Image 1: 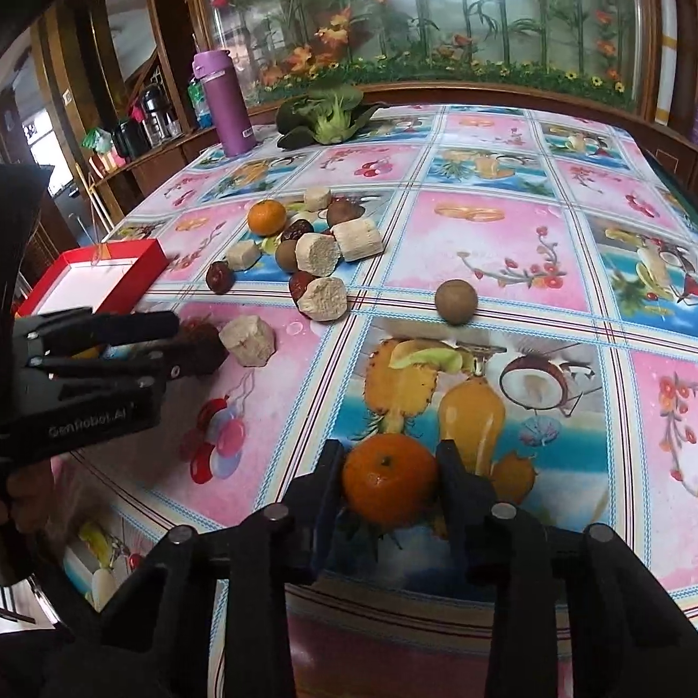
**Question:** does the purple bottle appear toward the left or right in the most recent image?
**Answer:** left

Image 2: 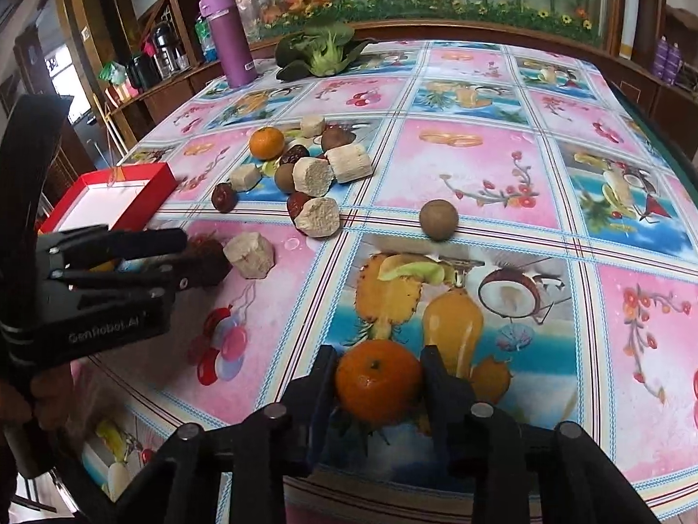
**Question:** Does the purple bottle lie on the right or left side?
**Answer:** left

